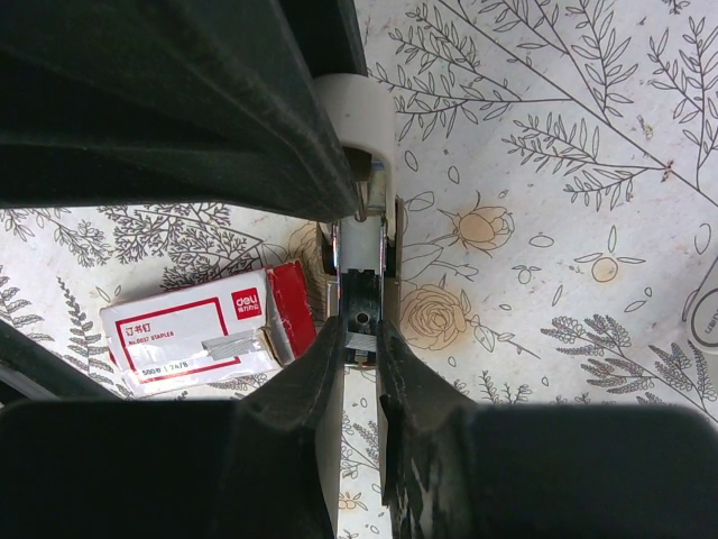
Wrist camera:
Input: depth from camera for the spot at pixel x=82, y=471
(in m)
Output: around 0.031 meters
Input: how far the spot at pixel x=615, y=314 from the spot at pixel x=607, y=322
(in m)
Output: around 0.004 meters
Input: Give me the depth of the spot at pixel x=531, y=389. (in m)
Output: around 0.174 meters
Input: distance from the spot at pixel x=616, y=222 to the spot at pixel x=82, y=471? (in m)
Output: around 0.166 meters
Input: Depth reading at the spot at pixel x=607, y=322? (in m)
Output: around 0.163 meters
